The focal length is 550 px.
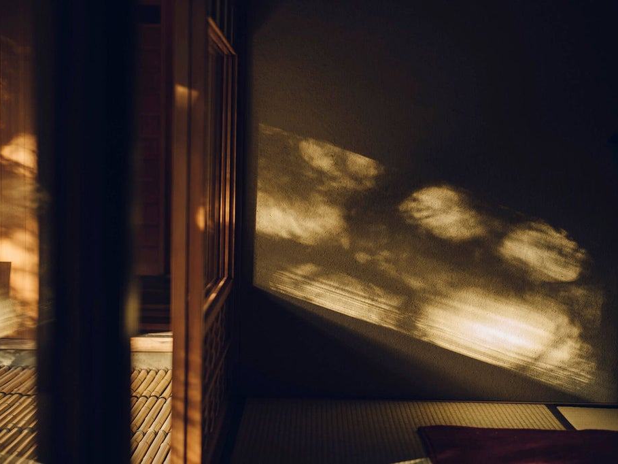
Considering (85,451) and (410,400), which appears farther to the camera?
(410,400)

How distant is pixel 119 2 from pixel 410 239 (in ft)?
7.89

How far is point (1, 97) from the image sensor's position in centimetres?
331

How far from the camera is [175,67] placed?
164 cm

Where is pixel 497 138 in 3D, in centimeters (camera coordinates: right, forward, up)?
(96, 281, 48)

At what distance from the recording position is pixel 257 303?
9.44ft

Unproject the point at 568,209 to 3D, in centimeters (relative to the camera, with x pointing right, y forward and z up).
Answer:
(133, 284, 12)

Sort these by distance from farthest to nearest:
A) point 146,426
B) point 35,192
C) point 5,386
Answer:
point 5,386 → point 146,426 → point 35,192

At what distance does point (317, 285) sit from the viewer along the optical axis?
286cm

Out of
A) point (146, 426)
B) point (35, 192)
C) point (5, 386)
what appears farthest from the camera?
point (5, 386)

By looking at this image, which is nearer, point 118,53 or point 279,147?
point 118,53

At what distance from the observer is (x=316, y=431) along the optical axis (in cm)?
253

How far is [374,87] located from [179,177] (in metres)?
1.43

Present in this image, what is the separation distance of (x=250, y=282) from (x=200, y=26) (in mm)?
1485

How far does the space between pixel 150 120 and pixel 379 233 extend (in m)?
2.17

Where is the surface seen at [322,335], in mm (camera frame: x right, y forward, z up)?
(72, 2900, -547)

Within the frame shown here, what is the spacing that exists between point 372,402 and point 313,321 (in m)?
0.52

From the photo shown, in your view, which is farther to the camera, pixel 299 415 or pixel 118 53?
pixel 299 415

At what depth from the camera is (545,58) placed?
109 inches

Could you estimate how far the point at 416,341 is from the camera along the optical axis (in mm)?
2900

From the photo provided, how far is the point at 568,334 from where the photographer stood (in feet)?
9.50

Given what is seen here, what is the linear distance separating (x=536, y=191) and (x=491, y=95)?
0.54 meters

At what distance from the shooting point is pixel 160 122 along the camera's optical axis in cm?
405
